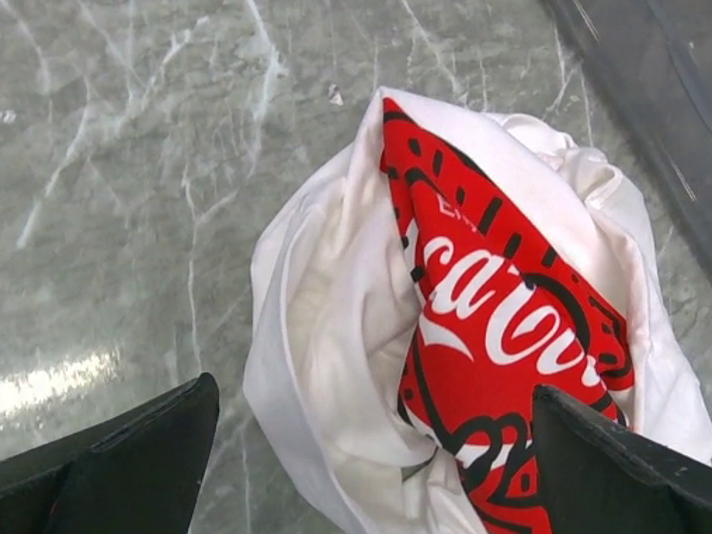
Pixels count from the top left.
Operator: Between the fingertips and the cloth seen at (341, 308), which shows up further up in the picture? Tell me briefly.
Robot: In the picture, the cloth seen at (341, 308) appears further up.
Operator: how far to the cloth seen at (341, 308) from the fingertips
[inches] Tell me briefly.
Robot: About 4.8 inches from the cloth seen at (341, 308).
